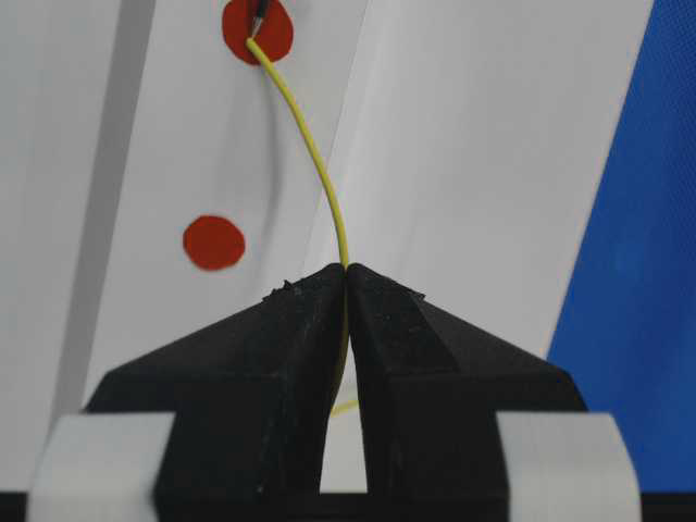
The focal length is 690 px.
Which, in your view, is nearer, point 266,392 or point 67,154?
point 266,392

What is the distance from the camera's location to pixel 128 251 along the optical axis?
0.634 ft

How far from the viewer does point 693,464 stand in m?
0.245

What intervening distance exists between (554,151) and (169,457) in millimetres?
172

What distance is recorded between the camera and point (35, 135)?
7.73 inches

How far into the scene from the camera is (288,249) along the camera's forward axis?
19.5 cm

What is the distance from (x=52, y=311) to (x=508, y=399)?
16.9 centimetres

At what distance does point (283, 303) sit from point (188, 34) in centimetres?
9.7

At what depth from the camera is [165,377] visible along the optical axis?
0.076m

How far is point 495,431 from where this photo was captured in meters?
0.069

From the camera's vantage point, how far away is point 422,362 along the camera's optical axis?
0.087m

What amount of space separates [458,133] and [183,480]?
16.1 cm

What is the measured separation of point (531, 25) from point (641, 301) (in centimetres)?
9.9

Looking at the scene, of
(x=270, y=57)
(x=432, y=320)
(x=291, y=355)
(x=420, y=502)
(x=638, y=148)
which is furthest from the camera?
(x=638, y=148)

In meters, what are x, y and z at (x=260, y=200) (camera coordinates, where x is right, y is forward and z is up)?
(-0.021, 0.192, 0.015)

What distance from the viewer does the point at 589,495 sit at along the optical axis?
6.3cm

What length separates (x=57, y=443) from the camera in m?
0.068

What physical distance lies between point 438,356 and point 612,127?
14.8 cm

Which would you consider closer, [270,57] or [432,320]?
[432,320]

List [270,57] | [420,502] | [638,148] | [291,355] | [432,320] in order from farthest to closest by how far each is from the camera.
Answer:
[638,148]
[270,57]
[432,320]
[291,355]
[420,502]

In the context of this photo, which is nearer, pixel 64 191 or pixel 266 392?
pixel 266 392

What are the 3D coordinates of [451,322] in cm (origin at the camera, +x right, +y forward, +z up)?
(1.8, 10.6, -1.0)

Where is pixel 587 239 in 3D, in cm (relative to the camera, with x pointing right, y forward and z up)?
(8.2, 22.6, 0.5)
